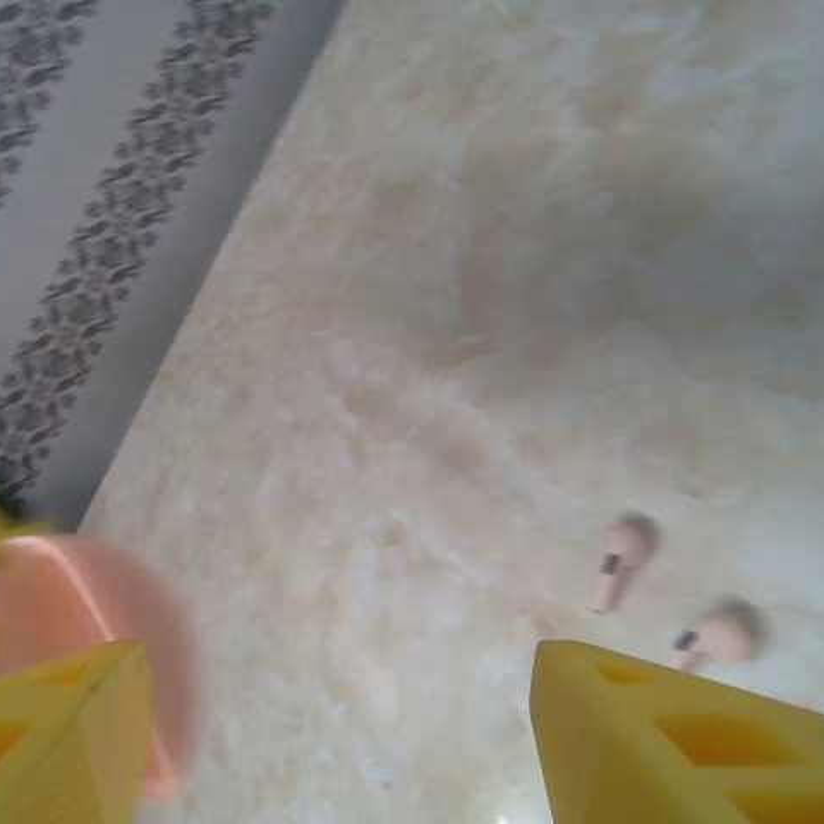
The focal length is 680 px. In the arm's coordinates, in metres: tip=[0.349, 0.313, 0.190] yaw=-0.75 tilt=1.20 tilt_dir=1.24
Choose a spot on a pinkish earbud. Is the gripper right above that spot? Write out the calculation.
Pinkish earbud: at (725, 636)
Spot straight below the gripper: (779, 758)
Error right in the picture ≈ -0.002 m
Error up in the picture ≈ 0.033 m
Picture right, in the arm's axes = (cos(yaw), sin(yaw)) = (cos(-0.75), sin(-0.75)) = (0.732, -0.682)
Picture up, in the arm's axes = (-sin(yaw), cos(yaw)) = (0.682, 0.732)
Move = error right × picture right + error up × picture up = -0.002 × (0.732, -0.682) + 0.033 × (0.682, 0.732) = (0.021, 0.026) m
New position = tip + move = (0.349, 0.313) + (0.021, 0.026) = (0.370, 0.339) m
Distance to move = √(0.021² + 0.026²) = 0.033 m
Lined up (within 0.02 m)? 0.033 ≥ 0.02, so no
